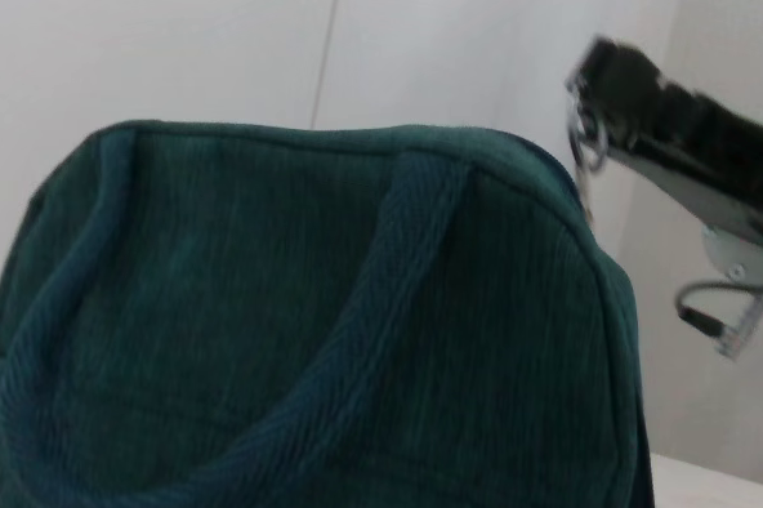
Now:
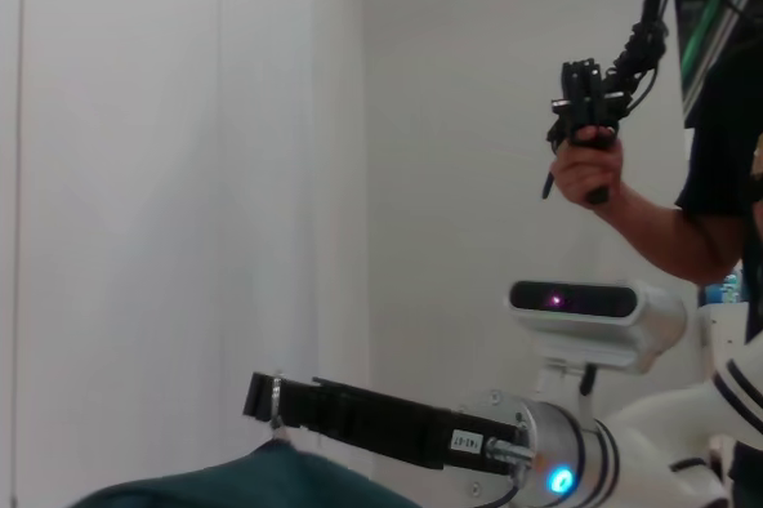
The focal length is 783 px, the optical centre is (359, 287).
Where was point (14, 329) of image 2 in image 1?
[317, 82]
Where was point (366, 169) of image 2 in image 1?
[674, 9]
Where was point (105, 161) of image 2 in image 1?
out of view
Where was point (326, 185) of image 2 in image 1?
[627, 16]
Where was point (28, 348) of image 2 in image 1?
[325, 104]
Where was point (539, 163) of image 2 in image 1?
out of view
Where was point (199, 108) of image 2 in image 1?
out of view
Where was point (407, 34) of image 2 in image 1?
out of view
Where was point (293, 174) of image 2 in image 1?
out of view
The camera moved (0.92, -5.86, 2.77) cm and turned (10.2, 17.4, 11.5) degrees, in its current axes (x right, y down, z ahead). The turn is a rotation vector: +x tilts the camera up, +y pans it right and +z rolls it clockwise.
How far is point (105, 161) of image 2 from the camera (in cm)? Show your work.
Match in image 1: out of view, so can't triangulate
Estimated depth ≈ 74.3 cm
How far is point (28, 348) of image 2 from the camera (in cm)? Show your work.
Match in image 1: (325, 104)
Lens distortion: small
Corrected for the turn = (325, 104) rotated by (-10.2, -17.4, -11.5) degrees = (57, 275)
Shift in y = 275 − 348 = -73 px
Pixels from centre = 275 − 287 = -12 px
Depth = (focal length × move down − pixels from centre × move ahead) / shift = (783 × (-5.86) − (-12) × 2.77) / (-73) = (-4588.38 − (-33.24)) / (-73) = -4555.14 / (-73) = 62.4 cm
